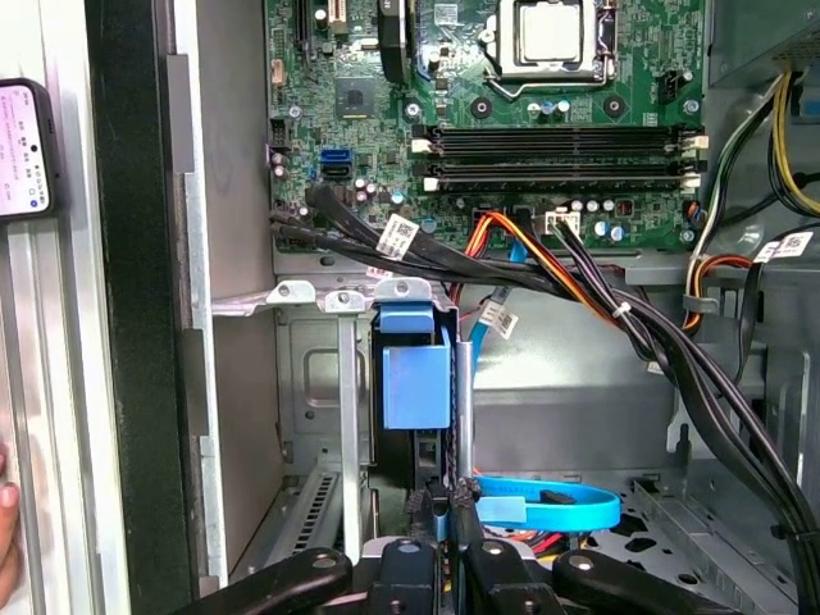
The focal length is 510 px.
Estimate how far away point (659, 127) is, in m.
0.279
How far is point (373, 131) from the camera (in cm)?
28.7
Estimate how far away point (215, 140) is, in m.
0.205
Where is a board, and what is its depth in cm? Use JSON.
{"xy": [659, 31], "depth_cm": 28.1}
